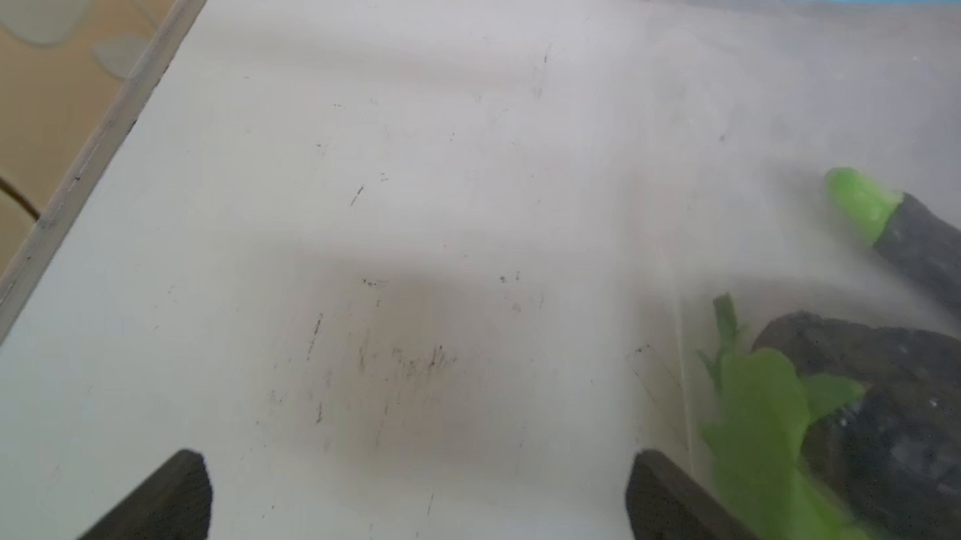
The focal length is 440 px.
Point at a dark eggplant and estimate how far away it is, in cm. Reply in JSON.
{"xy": [935, 458], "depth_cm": 12.3}
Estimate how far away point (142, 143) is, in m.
0.253
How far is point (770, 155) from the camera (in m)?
0.210
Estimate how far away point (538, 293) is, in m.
0.196
